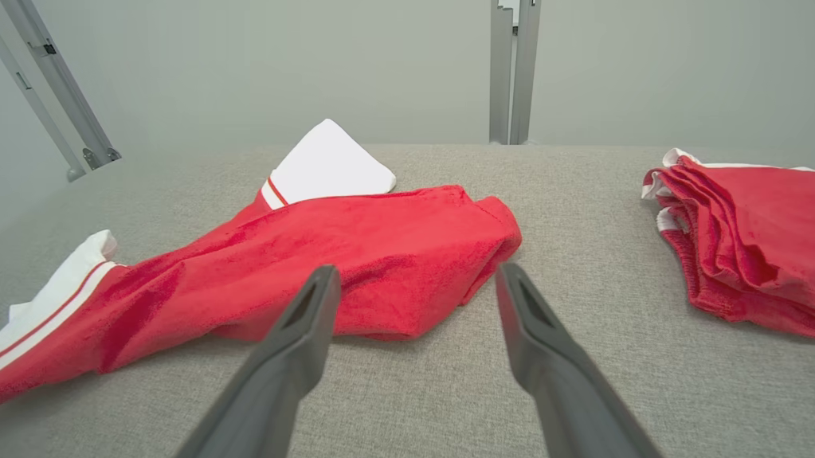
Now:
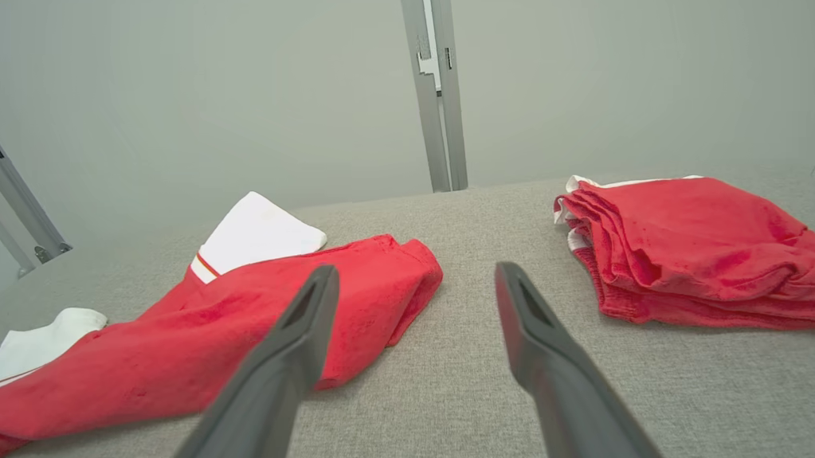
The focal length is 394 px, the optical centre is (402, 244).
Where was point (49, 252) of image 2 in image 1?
[98, 157]
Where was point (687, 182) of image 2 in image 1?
[799, 174]
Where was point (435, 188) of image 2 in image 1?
[492, 137]
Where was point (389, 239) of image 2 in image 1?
[459, 191]
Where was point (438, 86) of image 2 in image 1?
[515, 21]
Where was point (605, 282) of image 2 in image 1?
[705, 273]
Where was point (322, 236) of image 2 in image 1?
[392, 177]
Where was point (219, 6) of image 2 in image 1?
out of view
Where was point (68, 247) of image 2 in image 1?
[116, 154]
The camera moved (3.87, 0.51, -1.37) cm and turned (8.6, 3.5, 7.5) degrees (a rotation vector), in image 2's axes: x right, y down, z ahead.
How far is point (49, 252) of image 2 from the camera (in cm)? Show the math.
Same point in image 1: (98, 157)
Lens distortion: too large to triangulate
Depth by eye ≈ 95.1 cm
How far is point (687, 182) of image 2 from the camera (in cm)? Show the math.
Same point in image 1: (799, 174)
Lens distortion: too large to triangulate
Depth by eye ≈ 32.1 cm
